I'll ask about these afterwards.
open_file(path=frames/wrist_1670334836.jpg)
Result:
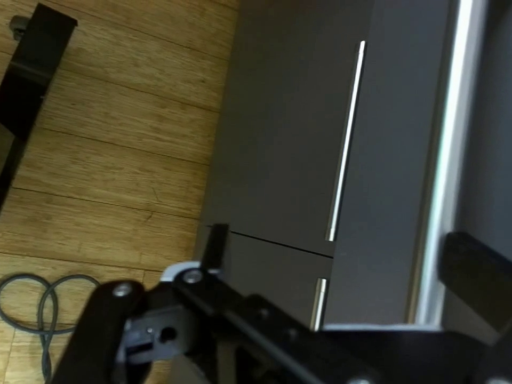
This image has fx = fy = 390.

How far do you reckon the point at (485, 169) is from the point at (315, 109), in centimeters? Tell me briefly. About 29.6 centimeters.
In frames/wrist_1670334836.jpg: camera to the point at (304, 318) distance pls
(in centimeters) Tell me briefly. I'd say 38.2 centimeters.
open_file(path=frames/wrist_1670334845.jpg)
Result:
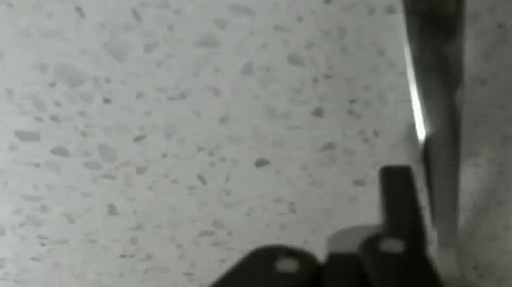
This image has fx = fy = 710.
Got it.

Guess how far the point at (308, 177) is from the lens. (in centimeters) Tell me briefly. About 17.4 centimeters from the camera.
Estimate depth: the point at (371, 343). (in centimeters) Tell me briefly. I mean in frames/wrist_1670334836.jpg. Approximately 9.0 centimeters.
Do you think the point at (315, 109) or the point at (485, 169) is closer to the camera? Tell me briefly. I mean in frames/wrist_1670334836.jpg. The point at (485, 169) is nearer.
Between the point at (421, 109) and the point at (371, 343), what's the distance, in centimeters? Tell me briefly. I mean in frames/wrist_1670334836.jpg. They're about 17.8 centimeters apart.
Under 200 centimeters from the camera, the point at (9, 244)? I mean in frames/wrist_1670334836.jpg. yes
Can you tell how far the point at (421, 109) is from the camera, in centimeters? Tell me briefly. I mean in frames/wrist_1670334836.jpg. Maybe 23.0 centimeters.
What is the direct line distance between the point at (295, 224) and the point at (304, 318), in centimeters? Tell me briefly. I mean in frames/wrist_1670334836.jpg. roughly 10.7 centimeters
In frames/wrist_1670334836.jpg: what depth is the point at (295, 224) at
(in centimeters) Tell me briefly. 44.4 centimeters.
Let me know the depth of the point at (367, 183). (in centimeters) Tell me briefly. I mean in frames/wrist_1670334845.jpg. 17.4 centimeters from the camera.
